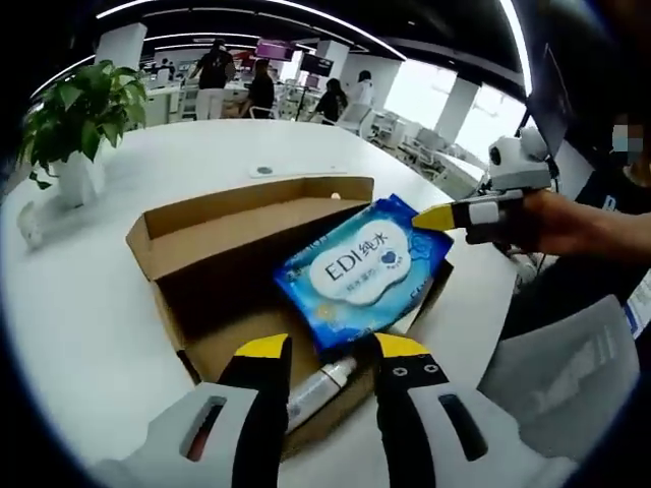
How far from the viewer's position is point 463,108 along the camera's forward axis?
3.456 m

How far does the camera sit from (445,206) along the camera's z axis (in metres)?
0.195

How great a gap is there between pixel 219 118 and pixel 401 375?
2976 mm

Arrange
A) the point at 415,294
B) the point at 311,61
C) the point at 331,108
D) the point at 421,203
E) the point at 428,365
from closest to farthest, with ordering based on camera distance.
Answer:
the point at 428,365, the point at 415,294, the point at 421,203, the point at 331,108, the point at 311,61

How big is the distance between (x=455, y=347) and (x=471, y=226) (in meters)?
0.192

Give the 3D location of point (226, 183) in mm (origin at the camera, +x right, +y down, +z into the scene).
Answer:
(-220, -121, 391)

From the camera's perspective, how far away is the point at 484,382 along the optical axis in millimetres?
221

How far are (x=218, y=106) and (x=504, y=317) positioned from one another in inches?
119.63

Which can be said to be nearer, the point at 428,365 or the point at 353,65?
the point at 428,365

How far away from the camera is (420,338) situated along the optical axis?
25.9 cm

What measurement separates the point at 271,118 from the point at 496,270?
2.667 metres

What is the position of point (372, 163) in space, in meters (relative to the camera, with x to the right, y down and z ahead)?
(0.146, -0.298, 0.761)

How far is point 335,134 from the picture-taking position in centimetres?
95.3

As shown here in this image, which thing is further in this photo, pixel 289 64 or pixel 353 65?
pixel 353 65

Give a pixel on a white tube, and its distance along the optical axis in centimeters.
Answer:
(321, 386), 15.8 centimeters

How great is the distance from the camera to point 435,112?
393.8 cm

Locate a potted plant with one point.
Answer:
(81, 117)

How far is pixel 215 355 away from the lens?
6.65 inches

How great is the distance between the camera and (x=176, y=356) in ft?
0.495

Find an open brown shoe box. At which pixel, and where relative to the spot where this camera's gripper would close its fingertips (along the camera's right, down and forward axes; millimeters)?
[218, 239], offset (-113, -54, 69)
